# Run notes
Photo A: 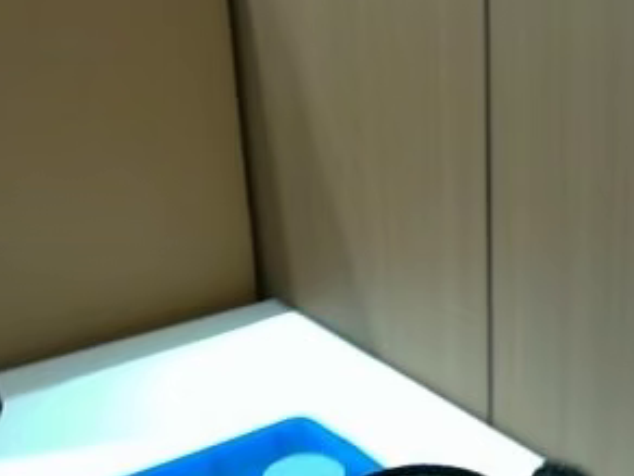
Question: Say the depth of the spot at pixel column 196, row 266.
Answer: 0.982 m

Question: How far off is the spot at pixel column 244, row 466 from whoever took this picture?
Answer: 0.568 m

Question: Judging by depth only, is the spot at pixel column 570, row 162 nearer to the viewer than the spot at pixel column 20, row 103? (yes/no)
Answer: yes

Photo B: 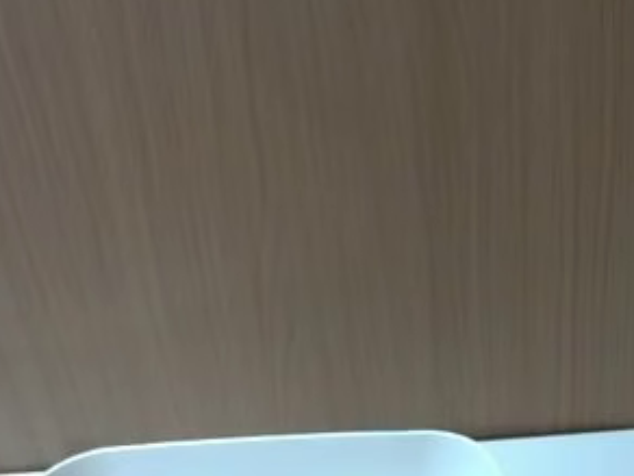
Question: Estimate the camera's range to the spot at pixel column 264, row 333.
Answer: 0.489 m

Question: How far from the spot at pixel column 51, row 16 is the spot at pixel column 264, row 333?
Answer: 0.198 m

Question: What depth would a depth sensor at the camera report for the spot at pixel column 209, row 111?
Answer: 0.428 m

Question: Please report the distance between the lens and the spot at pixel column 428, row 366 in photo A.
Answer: 0.760 m

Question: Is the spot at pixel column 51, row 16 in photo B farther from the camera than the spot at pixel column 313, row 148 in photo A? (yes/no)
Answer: no

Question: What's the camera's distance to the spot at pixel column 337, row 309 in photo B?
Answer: 0.479 m

